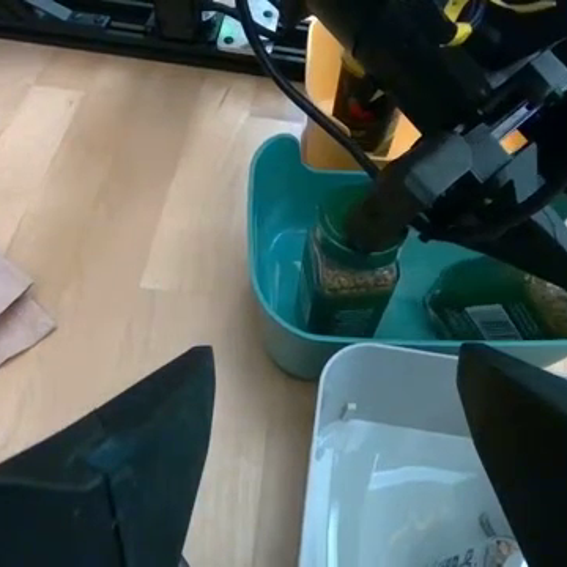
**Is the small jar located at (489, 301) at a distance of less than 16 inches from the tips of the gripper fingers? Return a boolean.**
true

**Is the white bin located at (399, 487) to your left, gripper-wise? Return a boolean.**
false

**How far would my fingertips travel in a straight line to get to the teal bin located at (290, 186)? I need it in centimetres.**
Estimated at 24 centimetres.

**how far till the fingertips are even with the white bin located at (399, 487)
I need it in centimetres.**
12 centimetres ahead.

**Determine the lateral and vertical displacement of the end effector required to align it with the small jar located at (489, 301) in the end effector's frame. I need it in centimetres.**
It's 11 centimetres right and 6 centimetres down.

